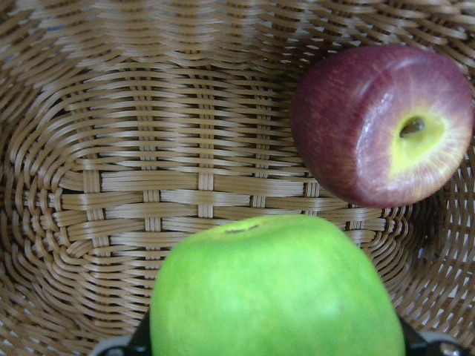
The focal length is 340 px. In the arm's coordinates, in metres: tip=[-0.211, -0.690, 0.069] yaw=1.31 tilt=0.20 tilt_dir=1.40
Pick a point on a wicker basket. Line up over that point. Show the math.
Wicker basket: at (145, 136)
Where the gripper would land: (241, 266)
Offset right in the image ≈ -0.054 m
Offset up in the image ≈ 0.081 m
Image right, in the arm's axes = (cos(yaw), sin(yaw)) = (cos(1.31), sin(1.31)) = (0.258, 0.966)
Image up, in the arm's axes = (-sin(yaw), cos(yaw)) = (-0.966, 0.258)
Move = offset right · image right + offset up · image up = -0.054 · (0.258, 0.966) + 0.081 · (-0.966, 0.258) = (-0.092, -0.031) m
Goal = tip + move = (-0.211, -0.690) + (-0.092, -0.031) = (-0.303, -0.721) m
Distance to move = √((-0.092)² + (-0.031)²) = 0.097 m
Lined up already (within 0.02 m)? 0.097 ≥ 0.02, so no
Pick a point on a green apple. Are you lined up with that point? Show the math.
Green apple: at (272, 285)
Where the gripper would land: (241, 266)
Offset right in the image ≈ -0.008 m (as if seen from straight overhead; perspective puts the point's pixel right of the landing spot)
Offset up in the image ≈ 0.026 m (as if seen from straight overhead; perspective puts the point's pixel below the landing spot)
Image right, in the arm's axes = (cos(yaw), sin(yaw)) = (cos(1.31), sin(1.31)) = (0.258, 0.966)
Image up, in the arm's axes = (-sin(yaw), cos(yaw)) = (-0.966, 0.258)
Move = offset right · image right + offset up · image up = -0.008 · (0.258, 0.966) + 0.026 · (-0.966, 0.258) = (-0.027, -0.001) m
Goal = tip + move = (-0.211, -0.690) + (-0.027, -0.001) = (-0.238, -0.691) m
Distance to move = √((-0.027)² + (-0.001)²) = 0.027 m
Lined up (within 0.02 m)? 0.027 ≥ 0.02, so no
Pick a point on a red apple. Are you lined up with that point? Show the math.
Red apple: at (381, 114)
Where the gripper would land: (241, 266)
Offset right in the image ≈ 0.045 m
Offset up in the image ≈ 0.086 m
Image right, in the arm's axes = (cos(yaw), sin(yaw)) = (cos(1.31), sin(1.31)) = (0.258, 0.966)
Image up, in the arm's axes = (-sin(yaw), cos(yaw)) = (-0.966, 0.258)
Move = offset right · image right + offset up · image up = 0.045 · (0.258, 0.966) + 0.086 · (-0.966, 0.258) = (-0.071, 0.066) m
Goal = tip + move = (-0.211, -0.690) + (-0.071, 0.066) = (-0.282, -0.624) m
Distance to move = √((-0.071)² + 0.066²) = 0.097 m
Lined up (within 0.02 m)? 0.097 ≥ 0.02, so no
